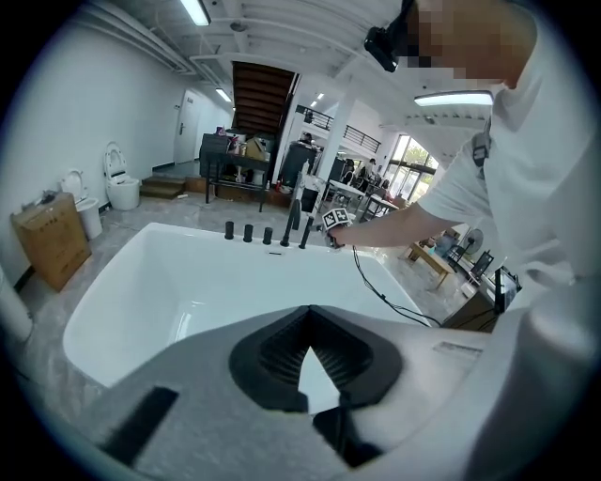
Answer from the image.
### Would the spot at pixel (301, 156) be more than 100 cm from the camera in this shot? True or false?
True

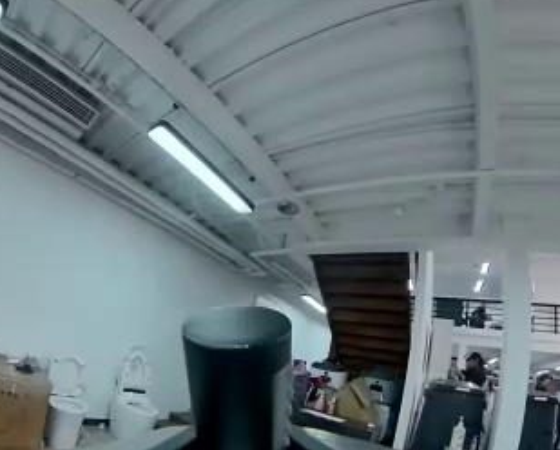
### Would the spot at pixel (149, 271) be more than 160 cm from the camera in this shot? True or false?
True

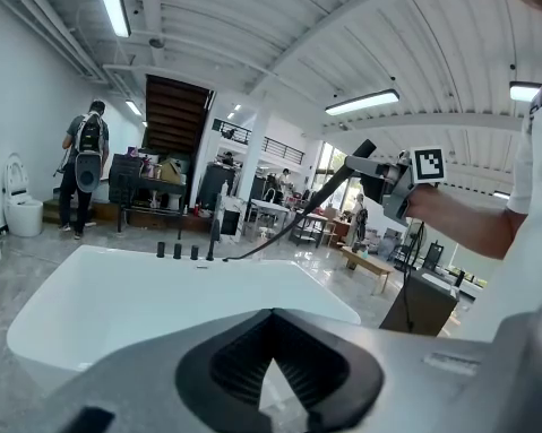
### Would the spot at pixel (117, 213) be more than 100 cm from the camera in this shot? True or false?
True

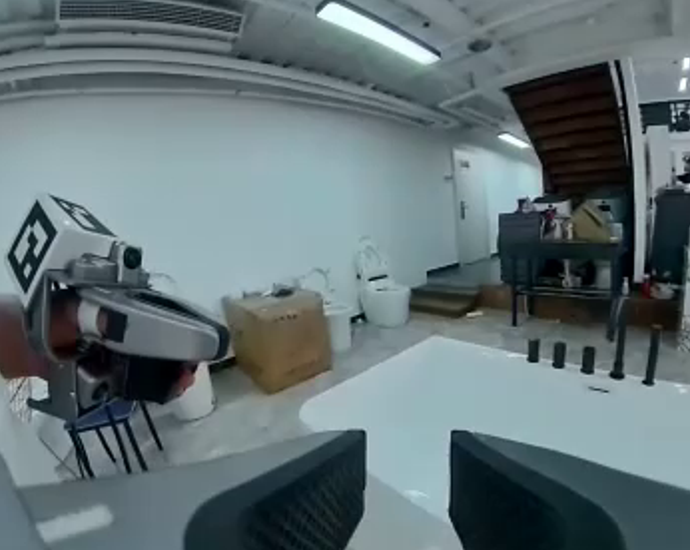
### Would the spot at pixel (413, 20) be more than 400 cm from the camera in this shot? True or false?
False

